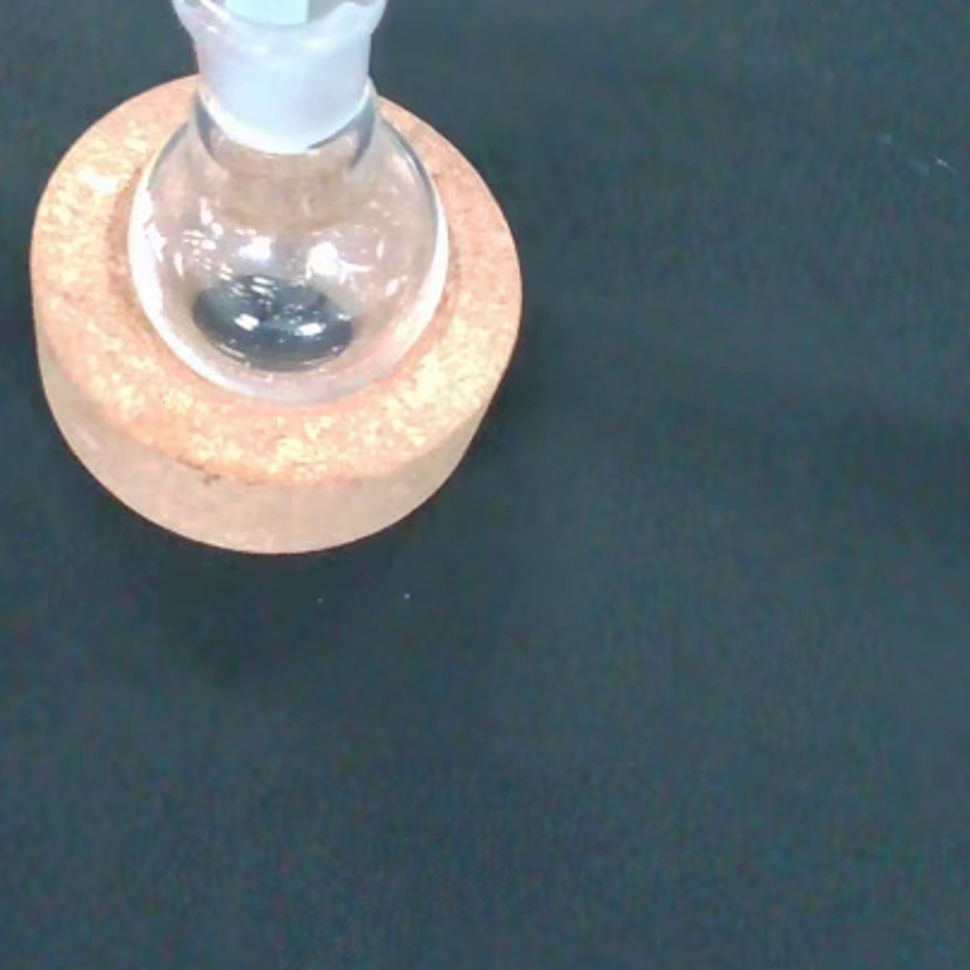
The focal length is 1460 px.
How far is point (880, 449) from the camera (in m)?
0.277
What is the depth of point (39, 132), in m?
0.270
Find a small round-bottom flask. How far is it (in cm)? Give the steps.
Pixel: (283, 231)
Edges: (159, 155), (413, 155)
Span in the image = 413 − 159 = 254 px
Real span ≈ 3.9 cm
Depth = focal length × real span / span in the image = 1460 × 3.9 / 254 = 22.4 cm
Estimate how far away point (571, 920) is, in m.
0.226
